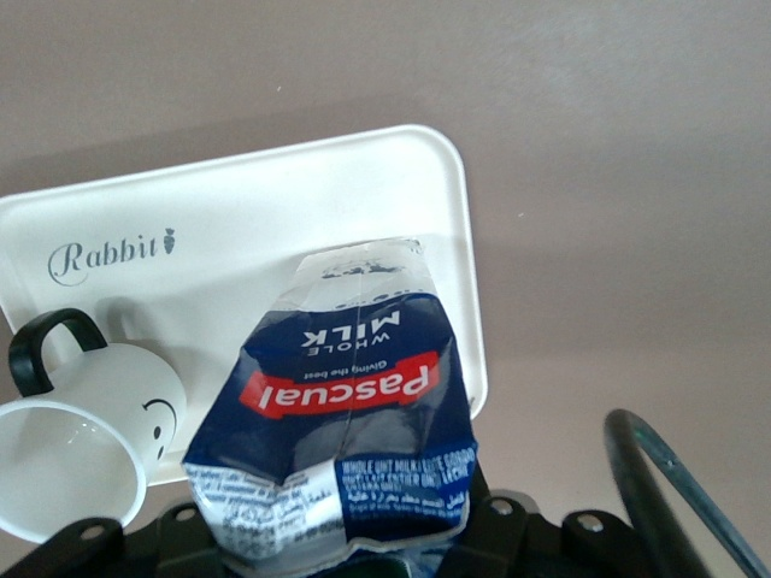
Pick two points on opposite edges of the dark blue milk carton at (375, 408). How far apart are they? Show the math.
True span ≈ 7.0 cm
Endpoints: (211, 408), (469, 408)
Span in pixels = 469 - 211 = 258 px
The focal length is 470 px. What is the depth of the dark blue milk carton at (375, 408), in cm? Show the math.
Distance from the camera = focal length · true span / span in pixels = 470 · 7.0 / 258 = 12.8 cm
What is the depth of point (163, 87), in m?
0.277
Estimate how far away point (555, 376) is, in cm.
35.4
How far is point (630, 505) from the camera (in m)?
0.097
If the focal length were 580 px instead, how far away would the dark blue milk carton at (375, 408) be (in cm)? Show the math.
Distance from the camera = focal length · true span / span in pixels = 580 · 7.0 / 258 = 15.7 cm
